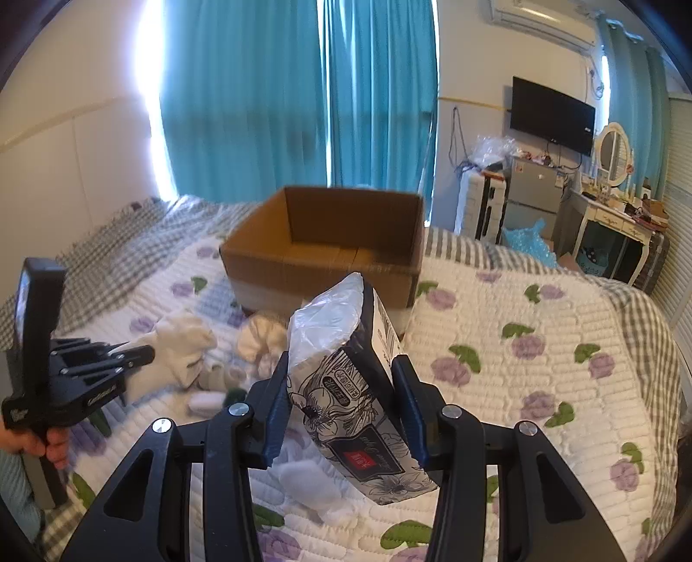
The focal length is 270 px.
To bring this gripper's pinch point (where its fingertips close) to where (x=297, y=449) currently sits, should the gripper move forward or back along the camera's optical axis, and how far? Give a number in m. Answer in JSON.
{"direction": "forward", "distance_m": 0.078}

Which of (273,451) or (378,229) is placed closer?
(273,451)

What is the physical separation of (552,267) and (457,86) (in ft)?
5.989

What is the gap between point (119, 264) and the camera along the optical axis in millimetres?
373

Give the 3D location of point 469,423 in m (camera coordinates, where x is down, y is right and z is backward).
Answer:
(0.040, 0.038, -0.067)

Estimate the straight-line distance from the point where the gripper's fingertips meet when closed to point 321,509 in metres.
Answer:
0.145

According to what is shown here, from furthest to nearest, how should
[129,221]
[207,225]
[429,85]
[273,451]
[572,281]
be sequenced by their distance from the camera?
[429,85], [129,221], [207,225], [572,281], [273,451]

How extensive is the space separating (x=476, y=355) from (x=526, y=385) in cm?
7.6

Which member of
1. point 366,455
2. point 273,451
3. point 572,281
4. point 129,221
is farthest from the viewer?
point 129,221

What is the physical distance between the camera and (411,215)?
379mm

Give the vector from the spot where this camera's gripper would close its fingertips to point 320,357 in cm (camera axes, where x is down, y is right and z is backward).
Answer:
(-1.3, -1.0, 3.9)

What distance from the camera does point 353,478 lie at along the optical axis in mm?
112

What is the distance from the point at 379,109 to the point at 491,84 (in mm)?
937

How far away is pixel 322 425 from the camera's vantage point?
0.098 meters

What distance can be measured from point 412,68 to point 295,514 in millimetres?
2408

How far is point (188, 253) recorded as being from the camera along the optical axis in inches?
17.91

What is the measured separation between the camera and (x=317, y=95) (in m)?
1.709

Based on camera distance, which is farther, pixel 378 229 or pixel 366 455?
pixel 378 229

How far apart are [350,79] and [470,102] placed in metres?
0.980

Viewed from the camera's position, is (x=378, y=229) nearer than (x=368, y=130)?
Yes

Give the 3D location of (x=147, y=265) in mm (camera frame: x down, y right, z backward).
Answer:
(-47, -375, -403)

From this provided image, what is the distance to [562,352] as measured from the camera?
9.87 inches

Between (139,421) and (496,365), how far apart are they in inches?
16.39

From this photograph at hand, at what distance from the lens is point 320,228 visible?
1.423 feet

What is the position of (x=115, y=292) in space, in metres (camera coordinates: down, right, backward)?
(0.003, -0.397, -0.335)

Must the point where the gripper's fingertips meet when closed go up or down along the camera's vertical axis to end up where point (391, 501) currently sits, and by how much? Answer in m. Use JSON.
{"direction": "down", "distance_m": 0.089}

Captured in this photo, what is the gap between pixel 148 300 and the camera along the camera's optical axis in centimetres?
34.6
